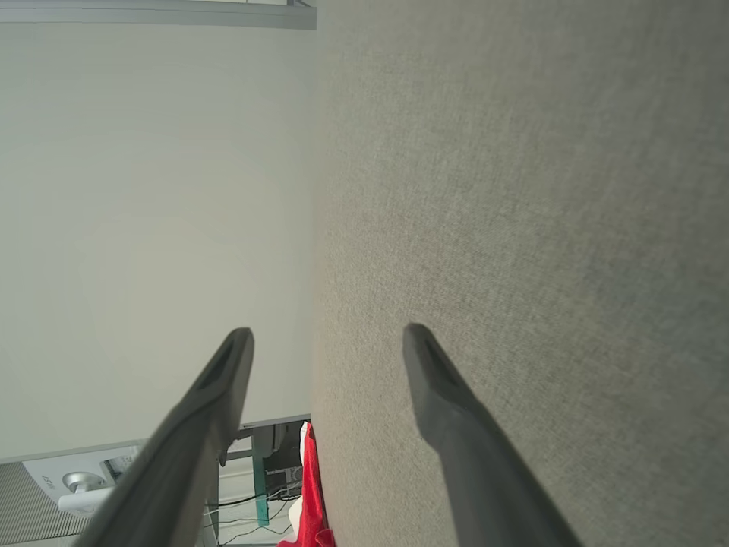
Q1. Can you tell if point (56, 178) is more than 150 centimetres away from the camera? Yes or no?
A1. no

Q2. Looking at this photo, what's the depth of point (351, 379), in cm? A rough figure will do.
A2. 31 centimetres from the camera.

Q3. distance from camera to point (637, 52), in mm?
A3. Around 92 millimetres.

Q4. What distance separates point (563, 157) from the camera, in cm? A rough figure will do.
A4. It's roughly 11 centimetres from the lens.

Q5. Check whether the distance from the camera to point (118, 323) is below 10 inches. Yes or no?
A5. no

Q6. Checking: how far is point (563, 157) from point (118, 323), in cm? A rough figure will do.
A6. About 91 centimetres, straight-line.

